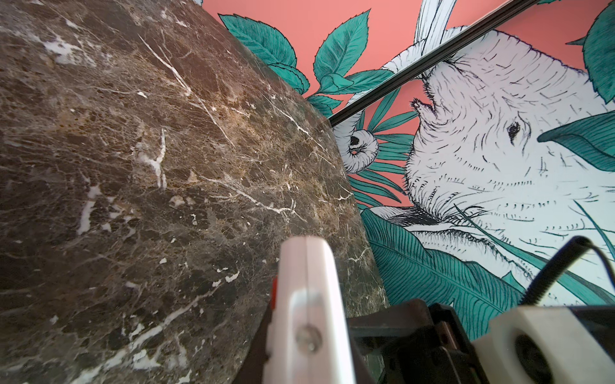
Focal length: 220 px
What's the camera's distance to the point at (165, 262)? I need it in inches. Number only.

8.0

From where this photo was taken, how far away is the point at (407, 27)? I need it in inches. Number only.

24.6

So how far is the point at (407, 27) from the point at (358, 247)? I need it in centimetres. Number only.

61.3

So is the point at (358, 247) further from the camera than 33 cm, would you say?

Yes.

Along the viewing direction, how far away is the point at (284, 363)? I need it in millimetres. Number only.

52

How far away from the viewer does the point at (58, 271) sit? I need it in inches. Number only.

5.8

